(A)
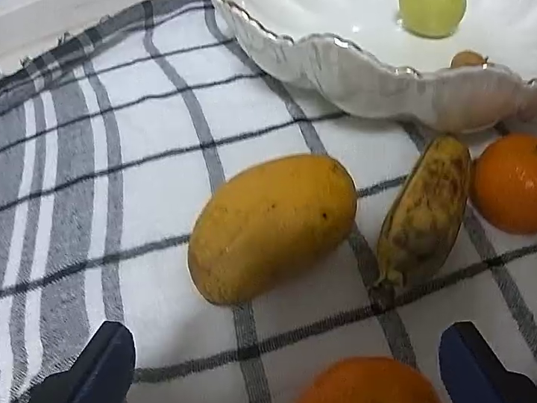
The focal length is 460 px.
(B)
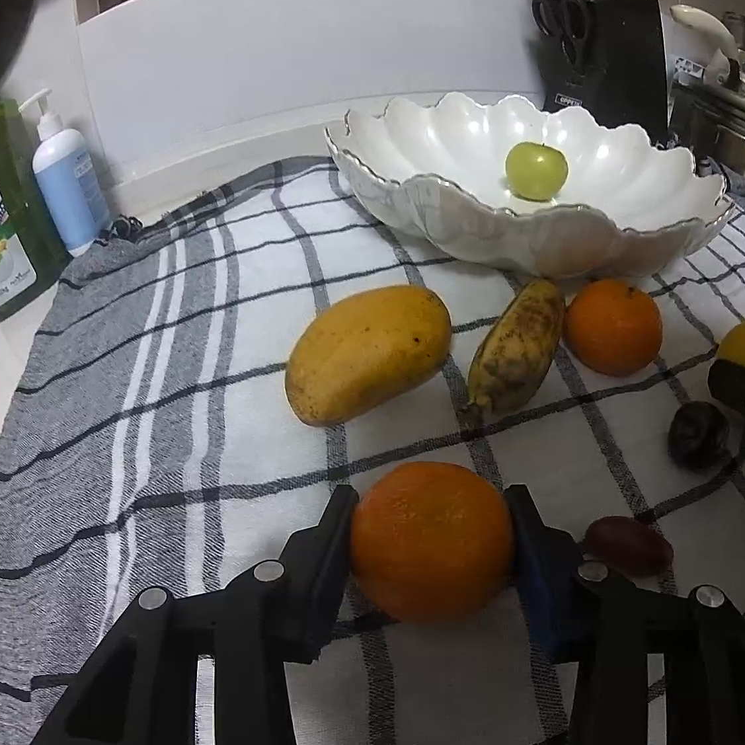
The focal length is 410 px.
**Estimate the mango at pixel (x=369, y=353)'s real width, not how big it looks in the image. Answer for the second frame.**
Around 46 mm, I'd say.

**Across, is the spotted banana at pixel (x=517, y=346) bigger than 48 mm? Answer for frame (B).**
no

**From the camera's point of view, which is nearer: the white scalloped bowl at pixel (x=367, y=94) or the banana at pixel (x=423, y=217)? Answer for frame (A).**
The banana, by the look of it.

